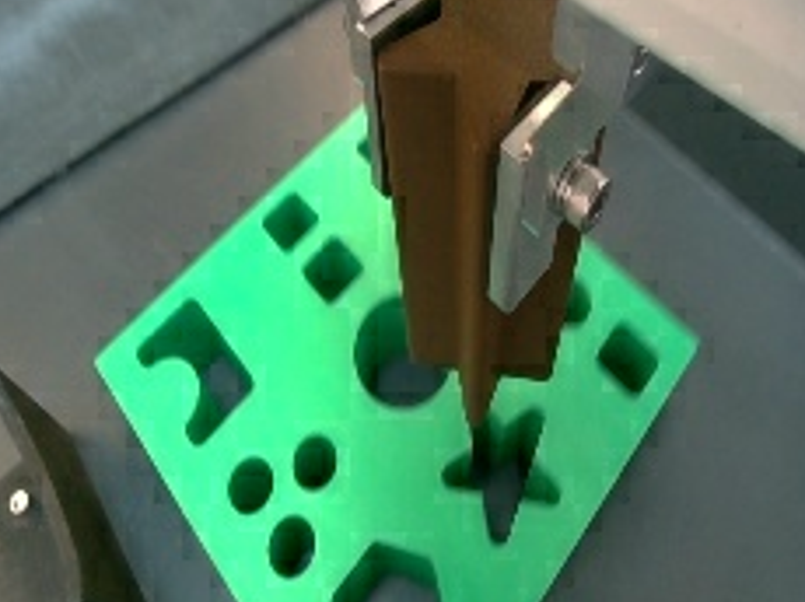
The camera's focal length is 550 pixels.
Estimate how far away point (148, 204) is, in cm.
39.8
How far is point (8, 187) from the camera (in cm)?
39.5
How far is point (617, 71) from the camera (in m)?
0.095
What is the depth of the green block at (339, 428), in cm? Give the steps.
Actual size ≈ 23.8 cm
Edge pixels: (151, 308), (558, 568)
Size in the image = √((558 - 151)² + (568 - 308)²) = 483 px
Distance = focal length × actual size / size in the image = 550 × 23.8 / 483 = 27.1 cm
